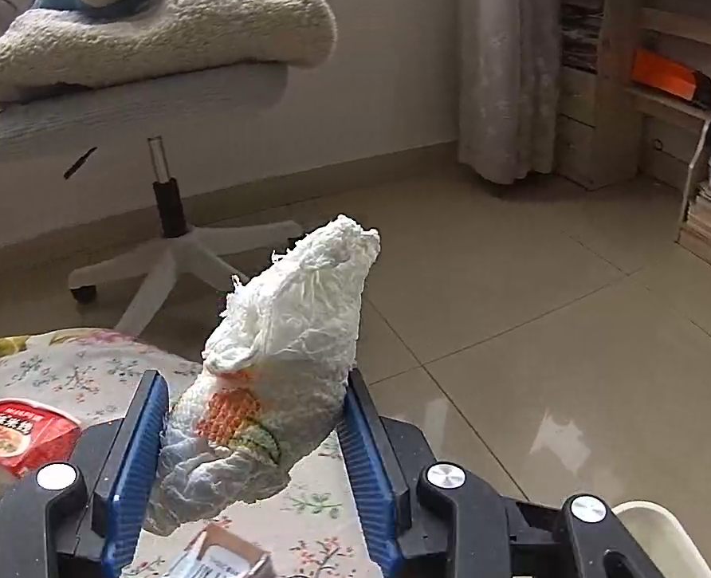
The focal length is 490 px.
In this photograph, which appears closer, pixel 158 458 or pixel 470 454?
pixel 158 458

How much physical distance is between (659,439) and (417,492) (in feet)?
2.626

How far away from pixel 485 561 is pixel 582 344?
0.914 meters

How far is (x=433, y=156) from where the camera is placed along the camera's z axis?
154.8 centimetres

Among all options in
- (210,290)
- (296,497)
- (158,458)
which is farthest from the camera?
(210,290)

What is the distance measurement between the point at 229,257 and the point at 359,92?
0.636 metres

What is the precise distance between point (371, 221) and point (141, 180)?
0.632 m

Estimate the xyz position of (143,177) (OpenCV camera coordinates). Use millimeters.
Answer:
(-565, -303, 1218)

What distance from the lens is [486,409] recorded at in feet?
2.504

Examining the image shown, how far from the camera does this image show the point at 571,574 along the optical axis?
0.201 ft

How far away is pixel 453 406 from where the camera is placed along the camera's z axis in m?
0.771

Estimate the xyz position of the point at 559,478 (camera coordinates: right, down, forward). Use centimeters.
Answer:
(30.9, 27.4, 64.1)

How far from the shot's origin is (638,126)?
55.71 inches

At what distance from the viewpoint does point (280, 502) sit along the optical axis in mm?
346

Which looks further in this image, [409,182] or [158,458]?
[409,182]

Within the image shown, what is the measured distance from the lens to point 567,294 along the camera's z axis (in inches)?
39.40

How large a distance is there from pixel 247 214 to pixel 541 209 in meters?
0.849

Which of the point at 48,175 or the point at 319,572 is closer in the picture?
the point at 319,572

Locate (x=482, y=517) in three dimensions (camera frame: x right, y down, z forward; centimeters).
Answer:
(2.2, 3.6, 7.2)

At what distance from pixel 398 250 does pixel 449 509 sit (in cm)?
110.9

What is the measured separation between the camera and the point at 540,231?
122.8 centimetres

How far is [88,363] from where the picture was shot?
47.3 cm

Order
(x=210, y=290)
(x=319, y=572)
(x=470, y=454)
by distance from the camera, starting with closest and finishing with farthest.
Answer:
(x=319, y=572), (x=470, y=454), (x=210, y=290)
